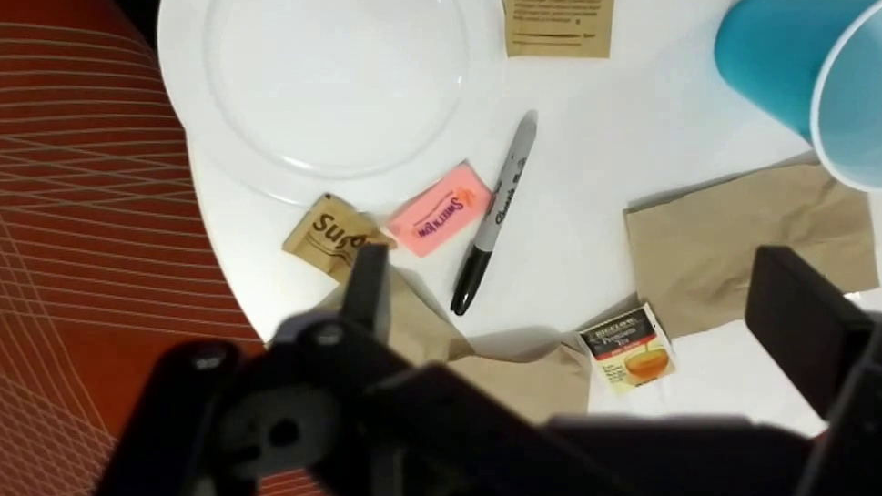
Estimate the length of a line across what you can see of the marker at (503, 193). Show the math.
Real size ≈ 13.9 cm
Edges: (456, 313), (536, 112)
Size in the image = √((536 − 456)² + (313 − 112)²) = 216 px
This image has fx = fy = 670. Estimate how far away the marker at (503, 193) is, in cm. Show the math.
Distance = focal length × real size / size in the image = 670 × 13.9 / 216 = 43.1 cm
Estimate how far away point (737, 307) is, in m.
0.461
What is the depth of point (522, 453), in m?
0.080
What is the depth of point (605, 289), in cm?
45.7
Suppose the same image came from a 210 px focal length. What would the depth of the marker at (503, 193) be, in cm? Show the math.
Distance = focal length × real size / size in the image = 210 × 13.9 / 216 = 13.5 cm
